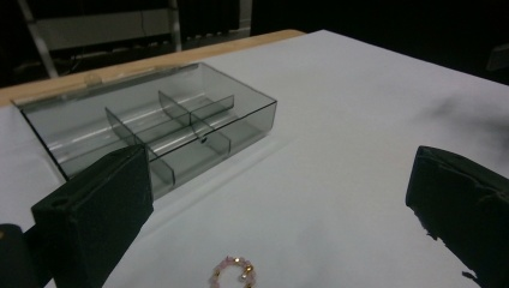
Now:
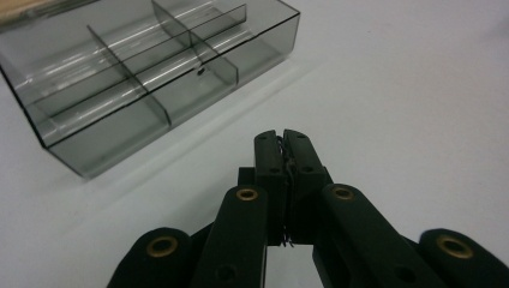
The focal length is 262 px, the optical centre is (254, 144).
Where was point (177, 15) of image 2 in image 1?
[178, 101]
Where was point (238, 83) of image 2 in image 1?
[229, 152]
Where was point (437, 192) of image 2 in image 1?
[398, 235]
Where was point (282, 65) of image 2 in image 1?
[263, 140]
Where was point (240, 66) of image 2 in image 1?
[232, 138]
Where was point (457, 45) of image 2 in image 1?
[394, 126]
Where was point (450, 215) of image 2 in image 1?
[411, 253]
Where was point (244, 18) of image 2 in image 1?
[231, 105]
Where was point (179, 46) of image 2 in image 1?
[178, 125]
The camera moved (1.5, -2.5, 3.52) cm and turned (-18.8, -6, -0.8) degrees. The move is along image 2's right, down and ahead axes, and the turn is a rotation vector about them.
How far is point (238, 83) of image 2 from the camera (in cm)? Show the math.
In image 1: (229, 152)
Lens distortion: small
With the camera's turn undone = (229, 152) rotated by (18.8, 6, 0.8) degrees = (257, 64)
Shift in x = 257 - 238 = 19 px
Pixels from centre = 257 - 254 = 3 px
Depth = (focal length * move right - pixels from centre * move ahead) / shift = (262 * 1.5 - 3 * 3.52) / 19 = (393 - 10.56) / 19 = 382.44 / 19 = 20.1 cm
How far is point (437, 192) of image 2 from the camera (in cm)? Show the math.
In image 1: (398, 235)
Lens distortion: small
With the camera's turn undone = (398, 235) rotated by (18.8, 6, 0.8) degrees = (425, 150)
Shift in y = 150 - 192 = -42 px
Pixels from centre = 150 - 144 = 6 px
Depth = (focal length * move down - pixels from centre * move ahead) / shift = (262 * (-2.5) - 6 * 3.52) / (-42) = (-655 - 21.12) / (-42) = -676.12 / (-42) = 16.1 cm
